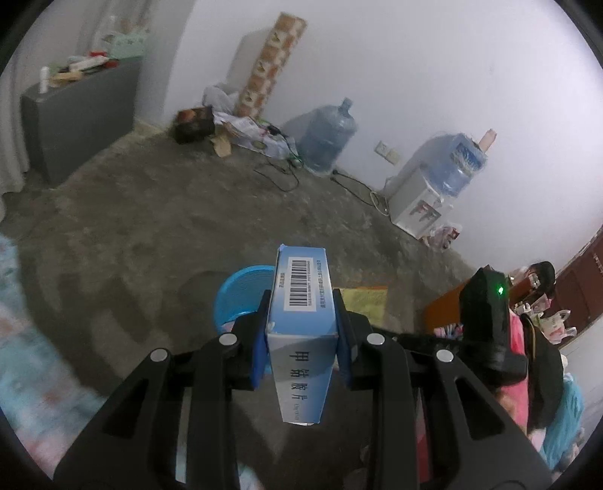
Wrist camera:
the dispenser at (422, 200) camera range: 1280 millimetres
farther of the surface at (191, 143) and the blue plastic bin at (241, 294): the surface at (191, 143)
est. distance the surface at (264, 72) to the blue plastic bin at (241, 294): 1165 millimetres
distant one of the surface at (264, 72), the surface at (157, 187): the surface at (264, 72)
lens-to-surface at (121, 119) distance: 744 millimetres
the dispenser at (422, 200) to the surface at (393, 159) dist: 348 millimetres
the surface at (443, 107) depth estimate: 1064 millimetres
